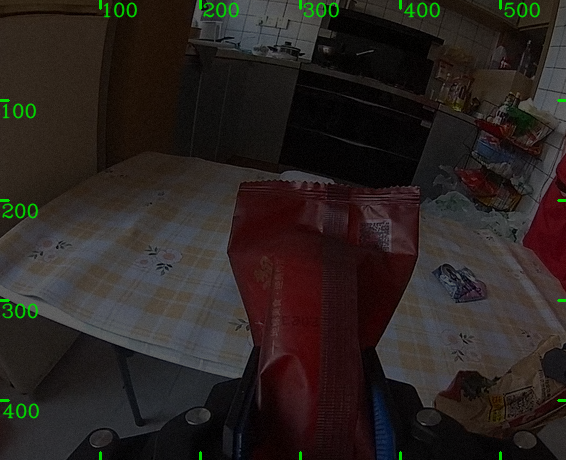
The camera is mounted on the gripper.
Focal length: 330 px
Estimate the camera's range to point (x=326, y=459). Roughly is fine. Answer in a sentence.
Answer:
The camera is separated from point (x=326, y=459) by 7 centimetres.
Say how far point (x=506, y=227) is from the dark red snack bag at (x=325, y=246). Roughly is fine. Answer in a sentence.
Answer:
A string stretched from point (x=506, y=227) to the dark red snack bag at (x=325, y=246) would measure 155 centimetres.
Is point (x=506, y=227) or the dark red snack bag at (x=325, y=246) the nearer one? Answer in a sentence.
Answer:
Checking point (x=506, y=227) against the dark red snack bag at (x=325, y=246), the one with less depth is the dark red snack bag at (x=325, y=246).
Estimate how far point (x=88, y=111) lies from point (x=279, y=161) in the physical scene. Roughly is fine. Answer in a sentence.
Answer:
The distance of point (x=279, y=161) from point (x=88, y=111) is about 163 centimetres.
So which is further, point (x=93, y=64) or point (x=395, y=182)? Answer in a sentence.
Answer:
Checking point (x=93, y=64) against point (x=395, y=182), the farther from the camera turns out to be point (x=395, y=182).
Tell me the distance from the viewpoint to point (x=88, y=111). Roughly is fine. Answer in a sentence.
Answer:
Judging by eye, point (x=88, y=111) is 67 centimetres from the camera.
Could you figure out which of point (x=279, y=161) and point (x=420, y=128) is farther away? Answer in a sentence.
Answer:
Of the two, point (x=279, y=161) and point (x=420, y=128), the farther is point (x=279, y=161).
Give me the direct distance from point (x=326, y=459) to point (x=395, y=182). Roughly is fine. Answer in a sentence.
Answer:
From point (x=326, y=459) to point (x=395, y=182) it is 223 centimetres.
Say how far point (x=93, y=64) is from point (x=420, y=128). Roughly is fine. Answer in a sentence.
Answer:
As the crow flies, point (x=93, y=64) to point (x=420, y=128) is 188 centimetres.
